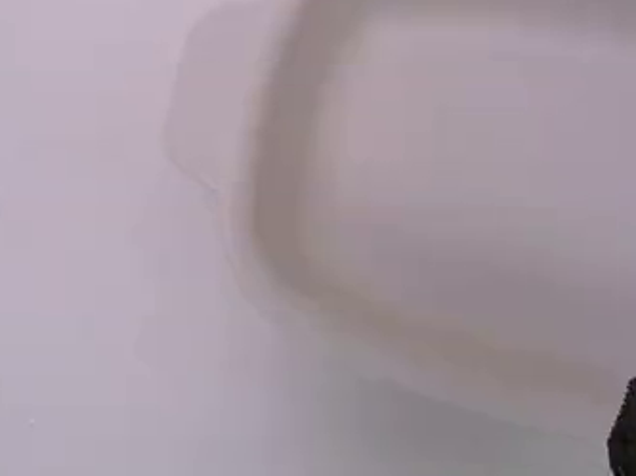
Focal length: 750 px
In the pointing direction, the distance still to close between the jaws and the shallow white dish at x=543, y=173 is 16 cm.
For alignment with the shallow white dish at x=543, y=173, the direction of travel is right.
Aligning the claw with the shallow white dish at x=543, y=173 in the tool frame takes 10 cm to the right and 4 cm down.
